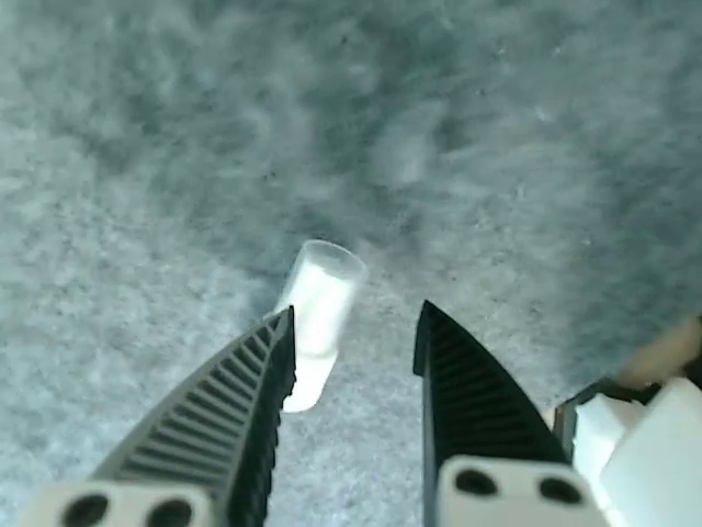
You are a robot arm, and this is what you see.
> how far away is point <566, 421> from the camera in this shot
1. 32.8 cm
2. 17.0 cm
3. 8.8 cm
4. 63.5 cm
2. 17.0 cm
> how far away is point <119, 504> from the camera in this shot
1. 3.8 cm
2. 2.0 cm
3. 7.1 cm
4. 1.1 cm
3. 7.1 cm
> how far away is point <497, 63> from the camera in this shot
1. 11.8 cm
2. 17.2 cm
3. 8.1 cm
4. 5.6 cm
1. 11.8 cm
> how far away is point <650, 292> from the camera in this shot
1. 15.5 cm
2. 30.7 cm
1. 15.5 cm
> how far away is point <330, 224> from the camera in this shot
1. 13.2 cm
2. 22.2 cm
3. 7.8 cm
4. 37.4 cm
1. 13.2 cm
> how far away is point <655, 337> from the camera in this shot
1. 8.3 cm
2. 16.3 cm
2. 16.3 cm
